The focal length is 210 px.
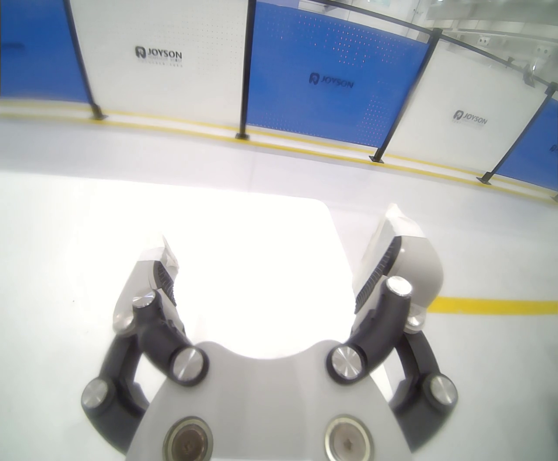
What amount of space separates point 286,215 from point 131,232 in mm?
276

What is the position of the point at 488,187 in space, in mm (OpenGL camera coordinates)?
(2492, 407, -2307)

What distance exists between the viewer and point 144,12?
146.6 cm

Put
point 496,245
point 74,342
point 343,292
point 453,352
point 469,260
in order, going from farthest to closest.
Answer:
point 496,245 > point 469,260 > point 453,352 > point 343,292 > point 74,342

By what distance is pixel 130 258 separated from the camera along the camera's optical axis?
1.014ft

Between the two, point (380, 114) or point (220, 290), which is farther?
point (380, 114)

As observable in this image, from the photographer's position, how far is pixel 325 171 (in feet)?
6.313

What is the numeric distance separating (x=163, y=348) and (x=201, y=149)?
6.584 ft

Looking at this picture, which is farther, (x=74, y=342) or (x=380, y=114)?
(x=380, y=114)

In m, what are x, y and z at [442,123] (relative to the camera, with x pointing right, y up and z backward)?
(1.705, 1.009, -2.042)

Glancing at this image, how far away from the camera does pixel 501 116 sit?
77.29 inches

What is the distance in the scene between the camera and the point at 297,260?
13.93 inches

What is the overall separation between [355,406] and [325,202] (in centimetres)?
161.9

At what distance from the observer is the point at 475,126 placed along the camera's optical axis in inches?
80.56

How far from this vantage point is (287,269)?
338mm

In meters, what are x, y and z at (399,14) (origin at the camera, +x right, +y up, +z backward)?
(0.990, 1.662, -1.530)

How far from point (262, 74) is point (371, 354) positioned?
7.103ft

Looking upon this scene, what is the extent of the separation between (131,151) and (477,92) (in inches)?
125.58

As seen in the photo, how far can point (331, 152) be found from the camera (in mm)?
2183

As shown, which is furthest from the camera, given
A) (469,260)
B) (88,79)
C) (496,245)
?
(88,79)

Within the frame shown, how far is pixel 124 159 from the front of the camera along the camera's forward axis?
160.9cm

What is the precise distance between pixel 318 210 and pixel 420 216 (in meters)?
1.666

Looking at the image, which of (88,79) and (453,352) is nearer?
(453,352)
